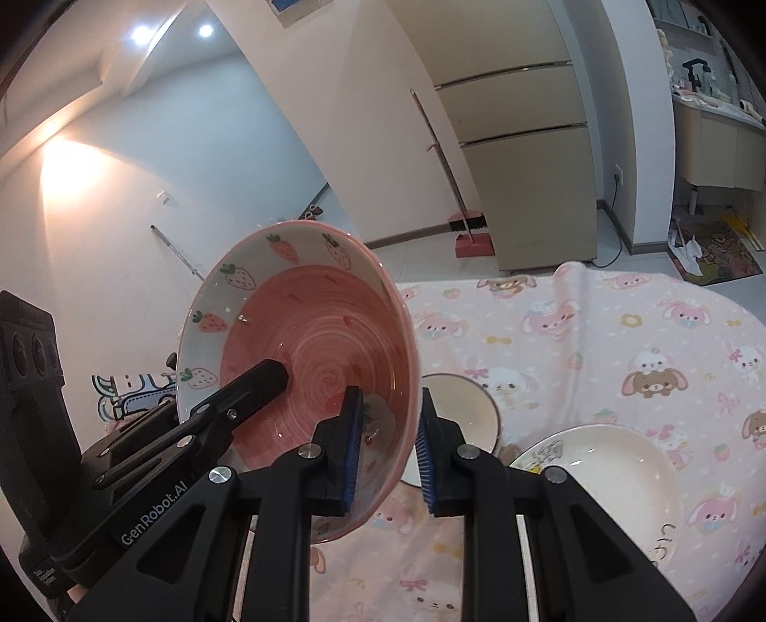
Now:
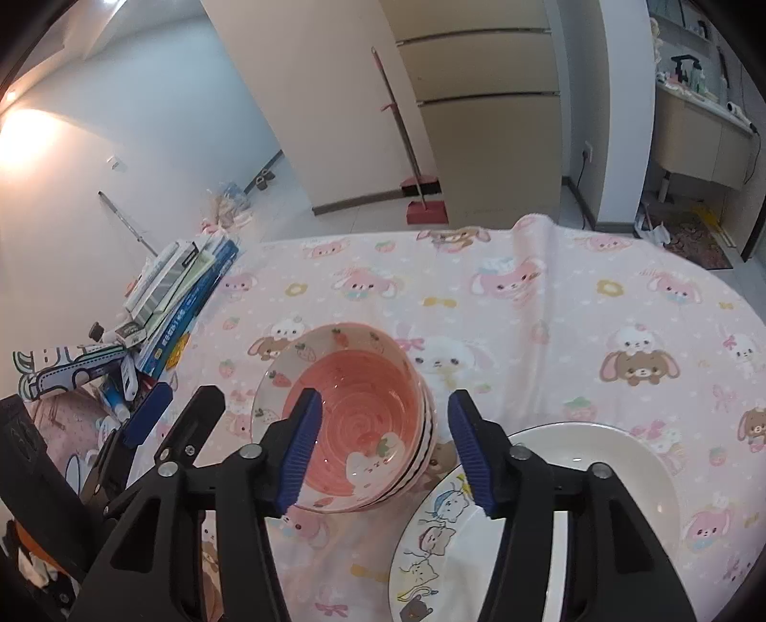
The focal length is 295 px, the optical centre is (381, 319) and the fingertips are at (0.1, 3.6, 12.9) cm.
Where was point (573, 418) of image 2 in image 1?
[596, 423]
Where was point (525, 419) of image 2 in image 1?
[563, 427]
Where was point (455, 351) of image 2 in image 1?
[512, 378]
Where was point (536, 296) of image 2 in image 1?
[572, 332]
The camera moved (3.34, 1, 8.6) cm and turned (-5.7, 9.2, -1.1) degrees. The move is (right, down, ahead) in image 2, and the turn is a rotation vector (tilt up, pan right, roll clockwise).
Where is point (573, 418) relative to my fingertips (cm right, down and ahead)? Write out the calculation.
Match in image 1: (596, 423)
Lens distortion: too large to triangulate
Depth by eye ~ 19.2 cm
Right of the camera ~ 15.6 cm
Down from the camera ~ 8.1 cm
Offset = (right, down, depth) - fingertips = (15.6, 8.1, 19.2) - (0.1, 3.6, 12.9) = (15.5, 4.5, 6.3) cm
If I closed now, would that point be between the fingertips? no
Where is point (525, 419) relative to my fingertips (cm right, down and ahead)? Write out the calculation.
Match in image 1: (563, 427)
Lens distortion: too large to triangulate
Depth by eye ~ 20.7 cm
Right of the camera ~ 11.6 cm
Down from the camera ~ 8.1 cm
Offset = (right, down, depth) - fingertips = (11.6, 8.1, 20.7) - (0.1, 3.6, 12.9) = (11.5, 4.5, 7.8) cm
If I closed now, would that point be between the fingertips? no
